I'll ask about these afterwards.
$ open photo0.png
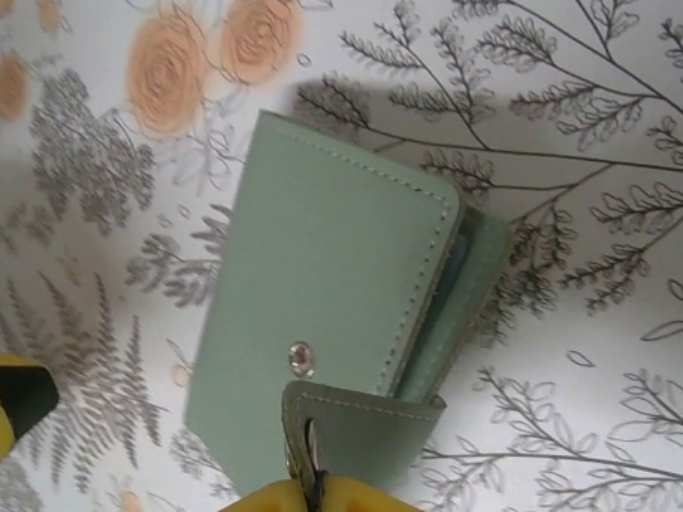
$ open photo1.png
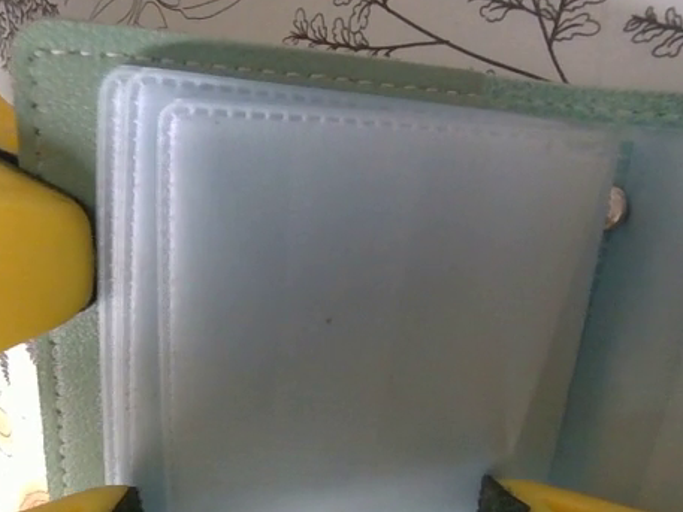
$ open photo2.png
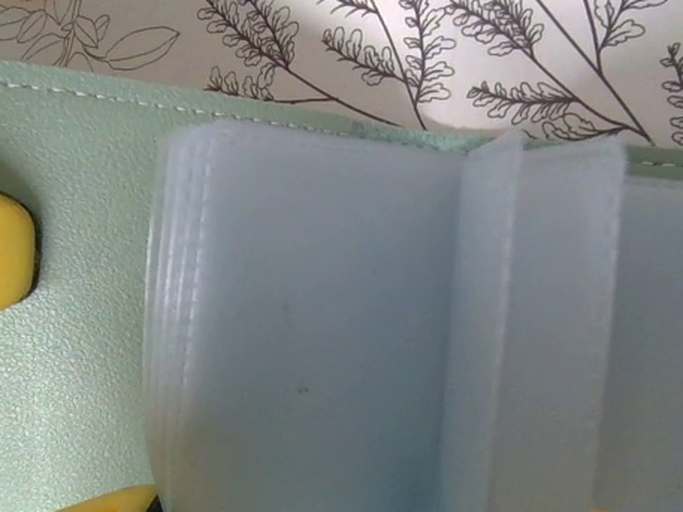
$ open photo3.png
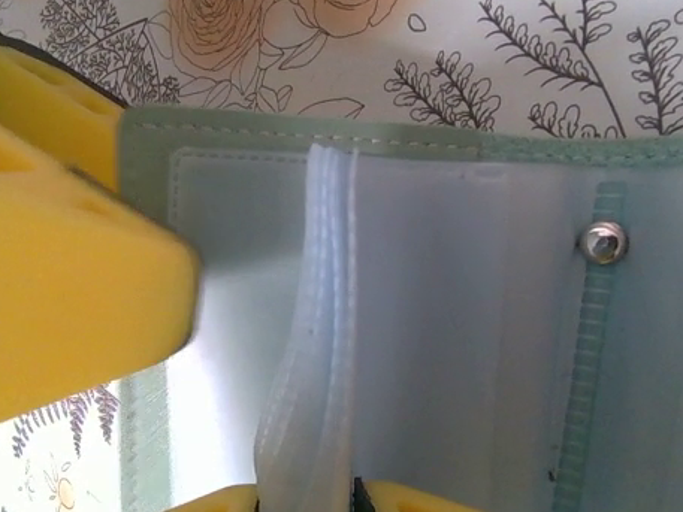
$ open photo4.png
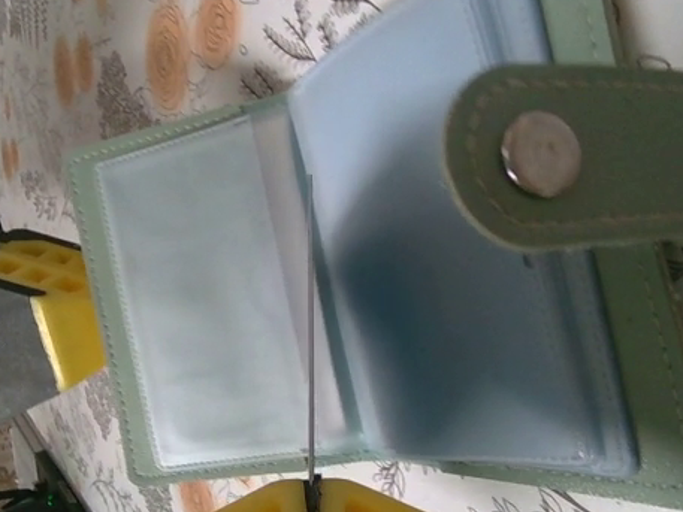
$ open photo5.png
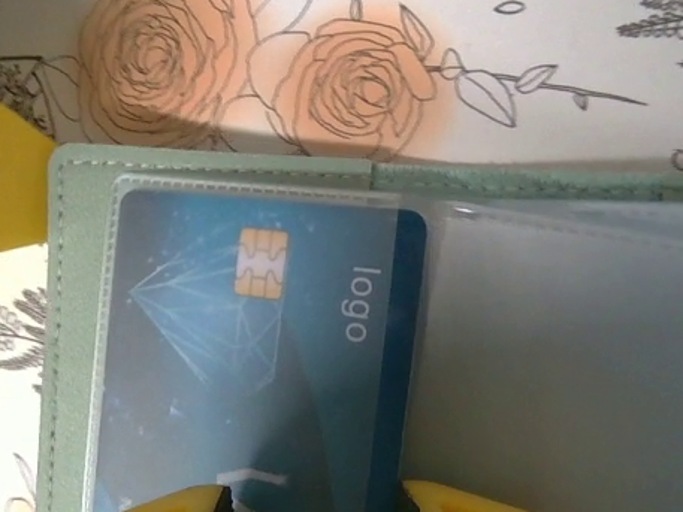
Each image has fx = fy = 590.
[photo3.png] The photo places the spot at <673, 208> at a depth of 3.6 inches.
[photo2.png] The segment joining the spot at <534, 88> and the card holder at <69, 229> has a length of 3.2 inches.
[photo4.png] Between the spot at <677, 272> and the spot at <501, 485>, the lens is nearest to the spot at <677, 272>.
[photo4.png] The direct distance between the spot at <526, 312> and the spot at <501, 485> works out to 1.8 inches.
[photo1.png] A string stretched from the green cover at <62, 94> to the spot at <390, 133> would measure 1.6 inches.
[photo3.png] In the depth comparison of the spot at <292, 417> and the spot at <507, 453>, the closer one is the spot at <292, 417>.
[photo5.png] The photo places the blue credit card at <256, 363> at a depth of 3.7 inches.
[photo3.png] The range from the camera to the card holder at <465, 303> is 4.1 inches.
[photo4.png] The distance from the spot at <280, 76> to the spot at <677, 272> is 4.7 inches.
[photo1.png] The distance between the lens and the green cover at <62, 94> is 2.7 inches.
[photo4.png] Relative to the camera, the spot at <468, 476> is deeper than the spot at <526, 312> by 1.1 inches.
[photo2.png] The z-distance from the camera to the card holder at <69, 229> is 3.5 inches.
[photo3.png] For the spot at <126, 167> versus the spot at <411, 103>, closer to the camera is the spot at <126, 167>.
